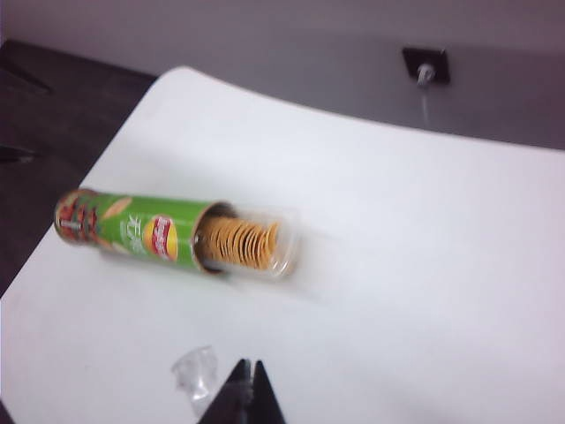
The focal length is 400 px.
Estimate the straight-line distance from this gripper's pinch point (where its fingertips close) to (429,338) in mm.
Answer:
226

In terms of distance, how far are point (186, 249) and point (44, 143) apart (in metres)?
1.990

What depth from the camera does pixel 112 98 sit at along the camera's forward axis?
6.074ft

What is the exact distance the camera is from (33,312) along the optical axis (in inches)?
19.10

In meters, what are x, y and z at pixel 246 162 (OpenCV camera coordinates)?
(-0.045, -0.054, 0.445)

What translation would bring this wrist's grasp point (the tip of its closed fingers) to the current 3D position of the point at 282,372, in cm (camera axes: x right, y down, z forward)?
(0.5, 9.1, 22.5)

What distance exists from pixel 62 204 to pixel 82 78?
1.939 m

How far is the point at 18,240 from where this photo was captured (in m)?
1.682

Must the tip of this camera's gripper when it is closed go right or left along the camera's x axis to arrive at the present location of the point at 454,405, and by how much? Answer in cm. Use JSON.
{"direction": "right", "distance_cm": 11.7}

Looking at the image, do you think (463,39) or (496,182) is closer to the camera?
(496,182)

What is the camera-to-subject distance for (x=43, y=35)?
216.8cm

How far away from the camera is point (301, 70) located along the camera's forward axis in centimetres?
102.5

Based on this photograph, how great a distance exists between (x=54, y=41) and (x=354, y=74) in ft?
6.363

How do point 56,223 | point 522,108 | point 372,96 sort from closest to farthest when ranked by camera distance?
point 56,223 → point 522,108 → point 372,96

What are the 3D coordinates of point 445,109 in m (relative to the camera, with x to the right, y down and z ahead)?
(0.331, -0.213, 0.846)

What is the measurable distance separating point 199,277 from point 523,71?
0.614 m

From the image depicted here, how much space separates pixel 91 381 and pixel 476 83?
752 mm

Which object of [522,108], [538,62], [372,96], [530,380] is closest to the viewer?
[530,380]

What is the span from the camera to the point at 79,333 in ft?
1.429

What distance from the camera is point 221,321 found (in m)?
0.366

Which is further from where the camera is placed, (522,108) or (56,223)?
(522,108)

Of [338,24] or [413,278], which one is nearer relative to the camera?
[413,278]

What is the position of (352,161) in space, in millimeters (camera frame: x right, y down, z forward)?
(62, -48, 385)

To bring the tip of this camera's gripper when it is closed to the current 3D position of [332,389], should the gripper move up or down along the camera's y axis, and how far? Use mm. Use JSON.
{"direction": "down", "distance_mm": 95}

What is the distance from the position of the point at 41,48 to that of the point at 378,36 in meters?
2.408

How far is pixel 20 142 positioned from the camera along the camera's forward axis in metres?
2.083

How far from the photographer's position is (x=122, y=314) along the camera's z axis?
421 mm
